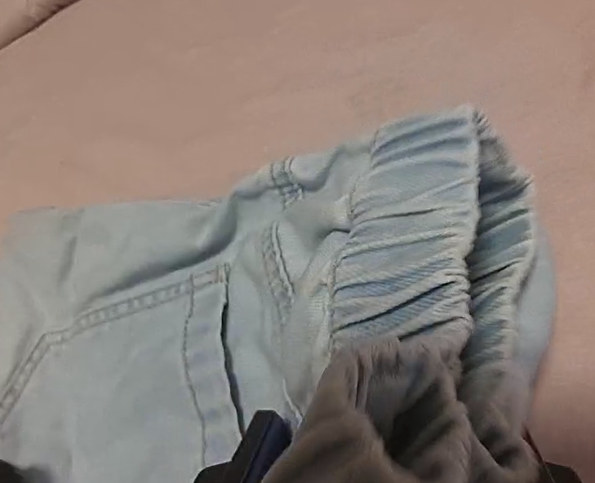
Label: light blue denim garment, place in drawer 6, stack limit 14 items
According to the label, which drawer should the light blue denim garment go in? Drawer 6
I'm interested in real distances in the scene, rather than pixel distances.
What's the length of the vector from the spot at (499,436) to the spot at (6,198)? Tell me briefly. Approximately 33.9 centimeters.
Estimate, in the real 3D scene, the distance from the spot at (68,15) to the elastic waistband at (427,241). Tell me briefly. Looks like 60.6 centimeters.
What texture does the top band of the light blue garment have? Gathered and ruffled
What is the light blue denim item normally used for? It is worn as clothing on the lower body.
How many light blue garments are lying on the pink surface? One
